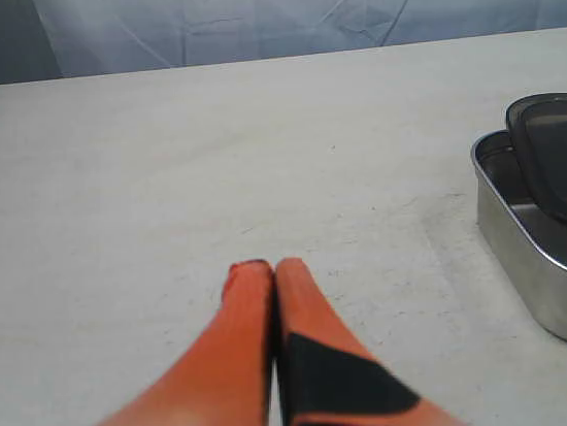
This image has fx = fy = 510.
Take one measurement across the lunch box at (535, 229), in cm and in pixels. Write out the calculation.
True size ≈ 15.1 cm
Endpoints: (535, 95), (535, 319)
Size in the image = 319 - 95 = 224 px
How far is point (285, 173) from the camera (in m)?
0.45
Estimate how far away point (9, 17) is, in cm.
66.8
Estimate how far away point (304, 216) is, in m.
0.40
